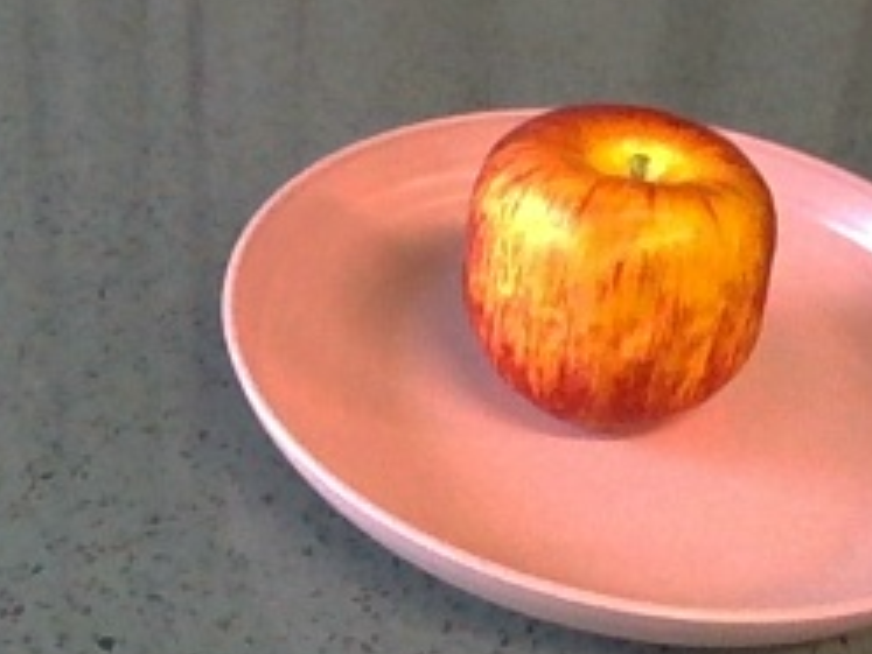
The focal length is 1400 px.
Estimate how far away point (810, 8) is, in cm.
56.6
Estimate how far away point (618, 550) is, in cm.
29.6
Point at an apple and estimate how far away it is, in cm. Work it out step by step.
Location: (618, 218)
Endpoints: (600, 429), (636, 105)
Span in pixels = √((636 − 600)² + (429 − 105)²) = 326 px
True span ≈ 7.5 cm
Distance from the camera = focal length × true span / span in pixels = 1400 × 7.5 / 326 = 32.2 cm
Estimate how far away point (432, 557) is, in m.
0.268
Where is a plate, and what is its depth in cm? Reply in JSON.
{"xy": [835, 491], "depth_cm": 31.3}
